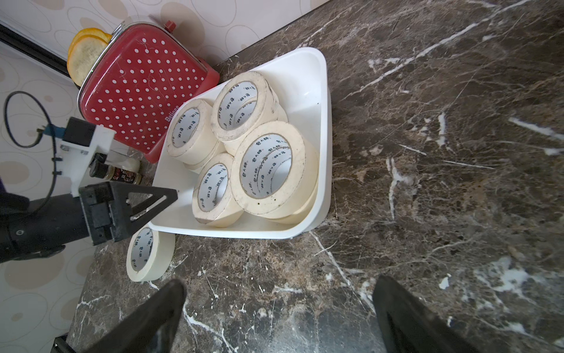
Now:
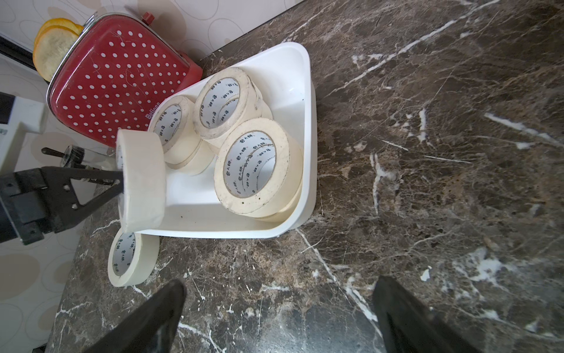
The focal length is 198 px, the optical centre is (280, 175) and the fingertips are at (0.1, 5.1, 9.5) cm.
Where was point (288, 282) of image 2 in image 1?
[301, 284]
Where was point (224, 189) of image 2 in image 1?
[241, 190]
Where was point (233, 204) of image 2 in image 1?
[248, 205]
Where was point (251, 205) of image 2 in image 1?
[266, 206]
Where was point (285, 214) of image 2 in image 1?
[299, 216]
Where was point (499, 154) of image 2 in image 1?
[525, 160]
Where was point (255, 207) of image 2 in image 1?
[270, 208]
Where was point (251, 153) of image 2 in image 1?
[267, 155]
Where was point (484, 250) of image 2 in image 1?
[508, 260]
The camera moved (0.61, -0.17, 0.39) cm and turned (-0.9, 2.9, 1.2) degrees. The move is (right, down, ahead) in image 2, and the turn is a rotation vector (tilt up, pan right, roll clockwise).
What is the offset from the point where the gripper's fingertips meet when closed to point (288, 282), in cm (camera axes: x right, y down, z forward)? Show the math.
In image 1: (301, 284)
Lens distortion: small
Without the rotation = (301, 284) rotated by (0.9, -2.9, -1.2) degrees = (293, 279)
Shift in x = 293 - 288 = 5 px, too small to triangulate
Depth ≈ 25.5 cm
Right of the camera ≈ 1.0 cm
Down from the camera ≈ 12.9 cm
Offset = (right, down, depth) - fingertips = (1.0, 12.9, 25.5) - (0.1, 5.1, 9.5) = (0.9, 7.8, 16.0) cm
If I closed now, would that point be between the fingertips? no
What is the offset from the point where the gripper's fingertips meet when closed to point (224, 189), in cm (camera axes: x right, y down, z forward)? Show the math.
In image 1: (241, 190)
Lens distortion: small
Without the rotation = (241, 190) rotated by (0.9, -2.9, -1.2) degrees = (231, 188)
Shift in x = 231 - 224 = 7 px, too small to triangulate
Depth ≈ 24.8 cm
Right of the camera = (x - centre x) * depth / focal length = (224 - 280) * 24.8 / 198 = -7.0 cm
Down from the camera = (y - centre y) * depth / focal length = (189 - 175) * 24.8 / 198 = 1.8 cm
Offset = (right, down, depth) - fingertips = (-7.0, 1.8, 24.8) - (0.1, 5.1, 9.5) = (-7.1, -3.3, 15.3) cm
If I closed now, would that point be between the fingertips? no
